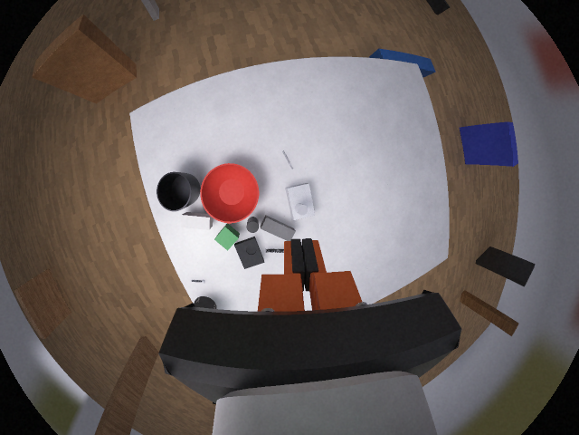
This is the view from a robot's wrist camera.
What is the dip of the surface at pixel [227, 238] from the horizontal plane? 0 degrees
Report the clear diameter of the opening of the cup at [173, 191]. 0.074 m
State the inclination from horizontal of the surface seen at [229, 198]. 1 degree
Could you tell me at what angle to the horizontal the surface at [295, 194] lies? 0 degrees
